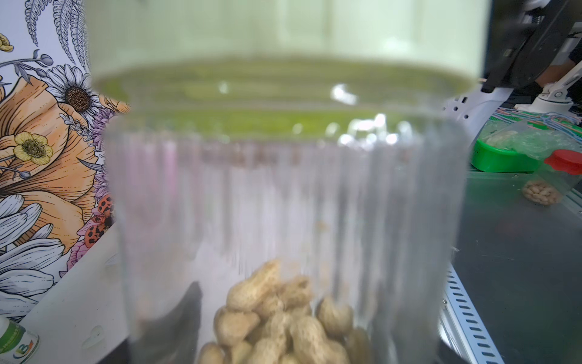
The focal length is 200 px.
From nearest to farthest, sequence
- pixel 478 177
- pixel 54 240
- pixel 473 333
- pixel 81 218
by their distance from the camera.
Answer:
pixel 473 333 → pixel 54 240 → pixel 81 218 → pixel 478 177

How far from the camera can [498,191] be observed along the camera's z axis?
23.94 inches

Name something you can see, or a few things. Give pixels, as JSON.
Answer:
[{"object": "jar", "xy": [284, 205]}]

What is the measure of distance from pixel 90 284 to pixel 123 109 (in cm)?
44.3

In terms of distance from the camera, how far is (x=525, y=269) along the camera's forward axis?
42.8 cm

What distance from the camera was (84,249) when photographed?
0.52 meters

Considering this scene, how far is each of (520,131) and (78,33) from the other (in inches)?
49.78

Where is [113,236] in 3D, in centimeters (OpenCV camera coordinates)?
(-46.2, 15.2, 55.0)

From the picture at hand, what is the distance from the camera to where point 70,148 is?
0.48m

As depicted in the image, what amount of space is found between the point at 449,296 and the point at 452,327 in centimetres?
5.4

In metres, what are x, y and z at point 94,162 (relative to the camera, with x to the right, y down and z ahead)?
(-0.498, -0.033, 0.534)

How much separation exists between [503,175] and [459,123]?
0.54m

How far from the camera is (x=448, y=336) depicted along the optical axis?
0.34 metres

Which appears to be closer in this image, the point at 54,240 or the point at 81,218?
the point at 54,240

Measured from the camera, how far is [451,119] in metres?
0.35

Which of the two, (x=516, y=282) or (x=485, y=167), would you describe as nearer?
(x=516, y=282)

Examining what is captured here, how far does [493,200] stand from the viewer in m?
0.59

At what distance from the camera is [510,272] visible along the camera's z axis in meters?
0.42
